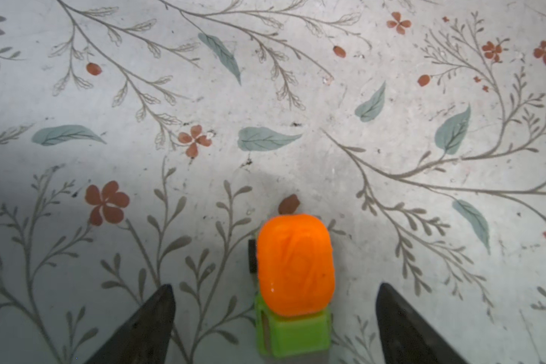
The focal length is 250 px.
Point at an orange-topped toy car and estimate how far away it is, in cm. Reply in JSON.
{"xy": [290, 252], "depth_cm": 8.3}
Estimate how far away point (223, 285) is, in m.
0.110
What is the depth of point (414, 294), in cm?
11.6
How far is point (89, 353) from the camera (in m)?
0.101
